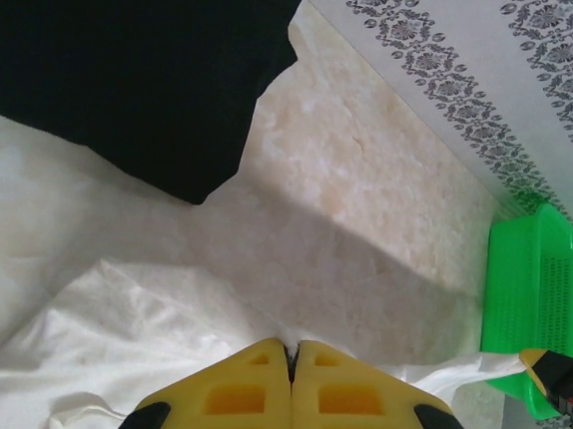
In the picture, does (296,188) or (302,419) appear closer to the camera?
(302,419)

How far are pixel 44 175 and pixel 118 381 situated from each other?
6.31 inches

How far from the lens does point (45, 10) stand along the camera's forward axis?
222 mm

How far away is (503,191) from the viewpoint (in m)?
0.763

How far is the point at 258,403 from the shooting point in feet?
0.238

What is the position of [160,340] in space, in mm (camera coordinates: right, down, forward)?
(-99, 99, 307)

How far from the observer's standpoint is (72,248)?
28.6cm

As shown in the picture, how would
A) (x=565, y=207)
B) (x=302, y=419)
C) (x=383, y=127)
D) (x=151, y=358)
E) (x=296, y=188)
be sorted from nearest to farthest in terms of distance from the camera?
(x=302, y=419) < (x=151, y=358) < (x=296, y=188) < (x=383, y=127) < (x=565, y=207)

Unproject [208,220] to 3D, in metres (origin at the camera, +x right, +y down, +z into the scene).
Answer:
(-0.072, 0.006, 0.361)

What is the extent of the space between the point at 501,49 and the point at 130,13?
1.346 feet

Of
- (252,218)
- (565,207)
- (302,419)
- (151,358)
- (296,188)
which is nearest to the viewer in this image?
(302,419)

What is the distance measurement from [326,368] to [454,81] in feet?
1.766

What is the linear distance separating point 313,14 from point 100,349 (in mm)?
416

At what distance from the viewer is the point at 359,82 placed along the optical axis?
1.695ft

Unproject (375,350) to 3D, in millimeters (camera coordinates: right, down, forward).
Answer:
(118, 180, 515)

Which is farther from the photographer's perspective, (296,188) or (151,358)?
(296,188)

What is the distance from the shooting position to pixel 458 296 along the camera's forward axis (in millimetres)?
674

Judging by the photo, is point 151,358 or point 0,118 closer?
point 0,118

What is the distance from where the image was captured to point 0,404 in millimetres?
246

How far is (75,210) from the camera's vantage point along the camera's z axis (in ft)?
0.948

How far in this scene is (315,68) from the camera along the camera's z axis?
46.4 centimetres

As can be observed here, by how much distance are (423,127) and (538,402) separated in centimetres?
48.4

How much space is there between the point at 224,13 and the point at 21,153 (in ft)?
0.576
